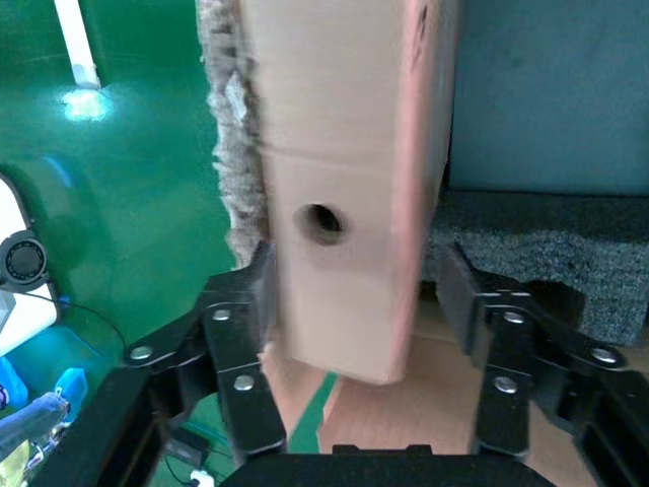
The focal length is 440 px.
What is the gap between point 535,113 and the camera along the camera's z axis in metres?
0.33

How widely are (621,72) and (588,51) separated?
1.06 inches

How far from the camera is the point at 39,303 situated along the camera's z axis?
5.498 feet

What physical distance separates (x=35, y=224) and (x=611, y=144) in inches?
72.29

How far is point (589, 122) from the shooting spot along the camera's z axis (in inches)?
12.47

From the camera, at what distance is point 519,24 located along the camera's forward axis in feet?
1.01

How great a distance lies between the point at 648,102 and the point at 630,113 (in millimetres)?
12

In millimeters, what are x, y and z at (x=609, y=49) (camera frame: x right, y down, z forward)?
(195, -133, 296)

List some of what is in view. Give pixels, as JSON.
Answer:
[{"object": "small box", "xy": [339, 152]}, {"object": "grey foam block", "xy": [592, 255]}]

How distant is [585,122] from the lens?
0.32 meters

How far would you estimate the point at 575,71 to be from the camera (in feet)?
1.01

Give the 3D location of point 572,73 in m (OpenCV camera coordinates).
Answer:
(0.176, -0.121, 0.308)

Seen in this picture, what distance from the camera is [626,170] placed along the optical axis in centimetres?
32.2

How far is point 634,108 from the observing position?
12.03 inches

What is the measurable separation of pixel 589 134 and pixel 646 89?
0.142 feet
